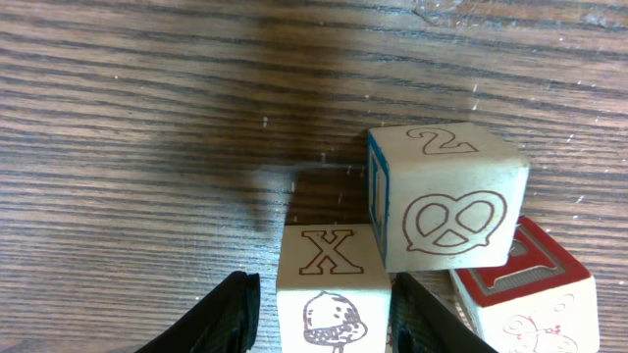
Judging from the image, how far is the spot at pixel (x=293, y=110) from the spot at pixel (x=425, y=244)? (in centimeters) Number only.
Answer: 5.1
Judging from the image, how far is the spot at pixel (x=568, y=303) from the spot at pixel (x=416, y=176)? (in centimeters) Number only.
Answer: 5.8
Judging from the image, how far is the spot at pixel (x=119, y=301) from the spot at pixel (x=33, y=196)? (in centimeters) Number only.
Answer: 4.9
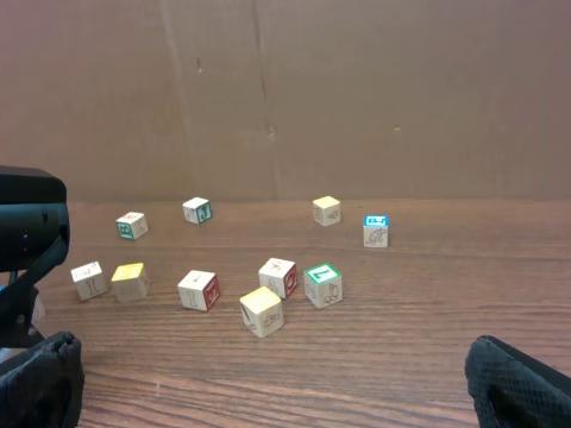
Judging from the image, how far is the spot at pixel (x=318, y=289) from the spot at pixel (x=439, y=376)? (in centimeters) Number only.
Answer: 13.1
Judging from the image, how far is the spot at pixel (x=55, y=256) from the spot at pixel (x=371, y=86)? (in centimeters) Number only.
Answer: 46.0
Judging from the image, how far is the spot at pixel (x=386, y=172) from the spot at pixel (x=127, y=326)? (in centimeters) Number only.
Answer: 42.2
